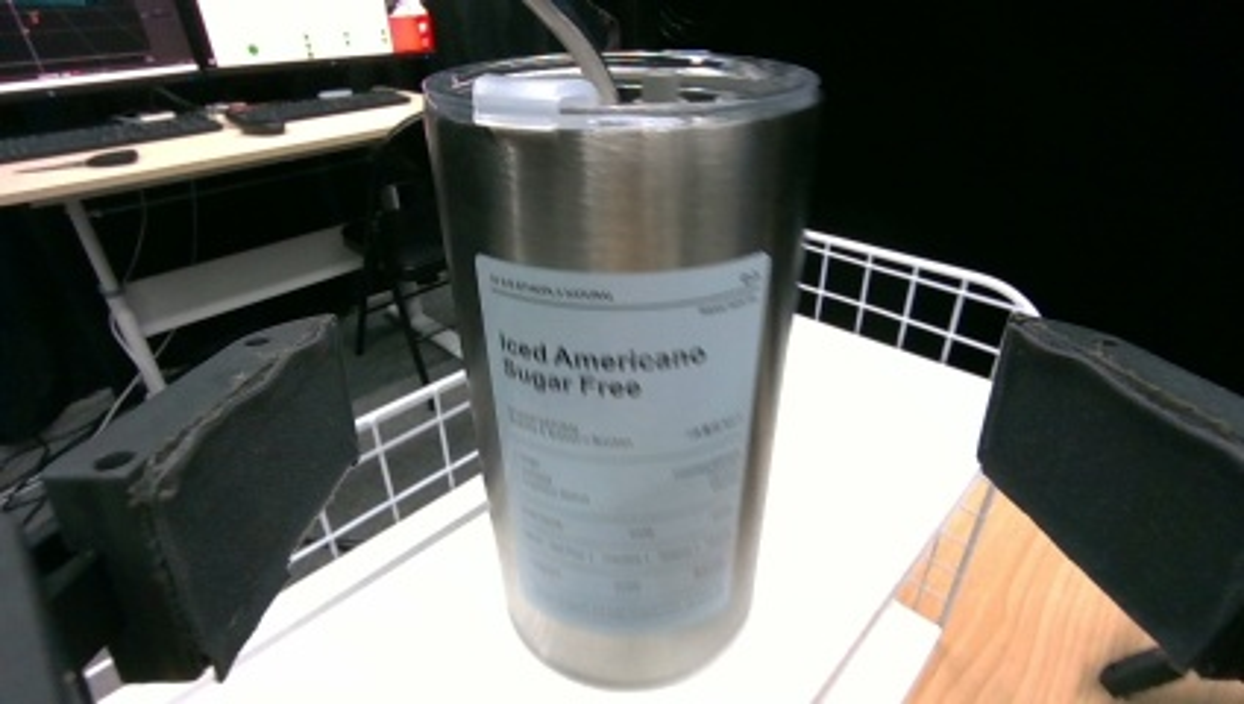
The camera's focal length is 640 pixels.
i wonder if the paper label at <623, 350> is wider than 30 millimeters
Yes.
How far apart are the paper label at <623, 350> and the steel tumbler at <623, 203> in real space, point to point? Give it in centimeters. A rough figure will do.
3 centimeters.
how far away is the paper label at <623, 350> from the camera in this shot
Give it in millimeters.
127 millimeters.
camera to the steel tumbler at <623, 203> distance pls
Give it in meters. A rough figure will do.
0.11 meters.
